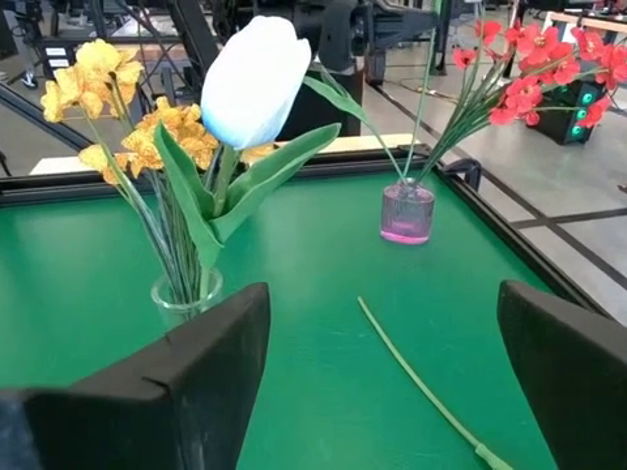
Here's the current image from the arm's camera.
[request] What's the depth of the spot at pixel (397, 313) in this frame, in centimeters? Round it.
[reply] 46 cm.
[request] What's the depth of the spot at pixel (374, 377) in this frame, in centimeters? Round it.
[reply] 39 cm.
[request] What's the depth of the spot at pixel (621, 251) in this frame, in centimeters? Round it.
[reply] 193 cm.
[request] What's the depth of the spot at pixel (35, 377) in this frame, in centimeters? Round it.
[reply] 40 cm.
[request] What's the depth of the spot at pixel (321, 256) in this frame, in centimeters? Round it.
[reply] 55 cm.
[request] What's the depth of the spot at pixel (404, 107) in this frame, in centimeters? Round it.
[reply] 361 cm.
